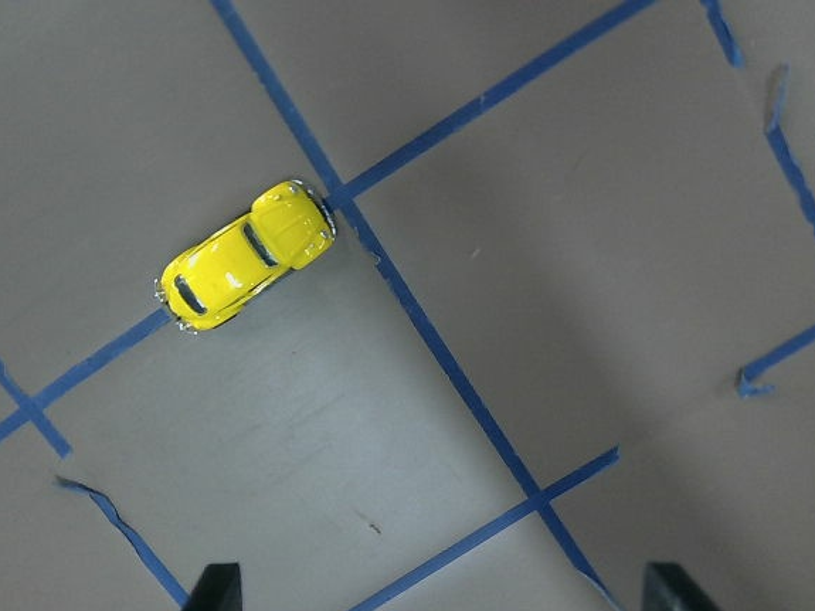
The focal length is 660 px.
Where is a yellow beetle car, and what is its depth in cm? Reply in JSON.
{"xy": [207, 284], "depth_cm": 35.5}
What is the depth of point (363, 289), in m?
0.398
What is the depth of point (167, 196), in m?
0.382
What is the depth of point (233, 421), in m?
0.411
